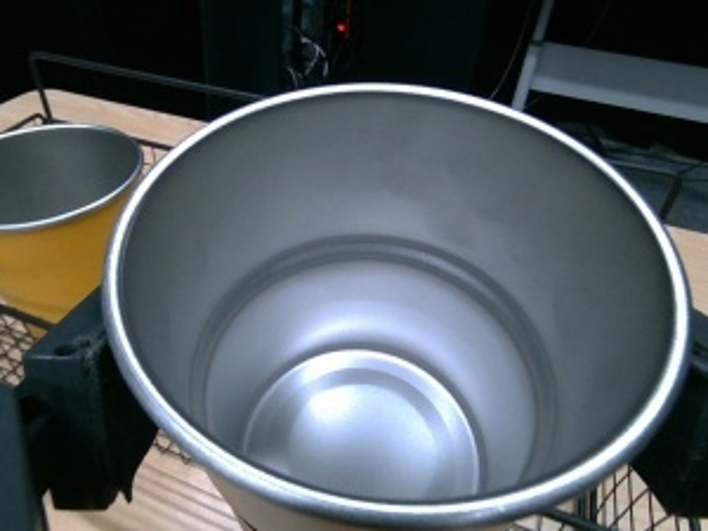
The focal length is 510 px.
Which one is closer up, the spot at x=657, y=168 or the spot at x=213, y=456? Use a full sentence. In this photo, of the spot at x=657, y=168 and the spot at x=213, y=456, the one closer to the camera is the spot at x=213, y=456.
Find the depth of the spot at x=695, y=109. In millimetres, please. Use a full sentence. By my estimate, the spot at x=695, y=109 is 1527 mm from the camera.
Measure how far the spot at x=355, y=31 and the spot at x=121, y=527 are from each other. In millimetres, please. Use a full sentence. The segment joining the spot at x=355, y=31 and the spot at x=121, y=527 has a length of 1845 mm.
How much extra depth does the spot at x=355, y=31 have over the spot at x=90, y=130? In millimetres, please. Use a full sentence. From the camera, the spot at x=355, y=31 is more distant than the spot at x=90, y=130 by 1558 mm.
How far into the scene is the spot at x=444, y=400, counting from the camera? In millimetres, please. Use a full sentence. The camera is separated from the spot at x=444, y=400 by 113 mm.
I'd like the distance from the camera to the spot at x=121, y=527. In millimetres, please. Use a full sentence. By my estimate, the spot at x=121, y=527 is 210 mm from the camera.
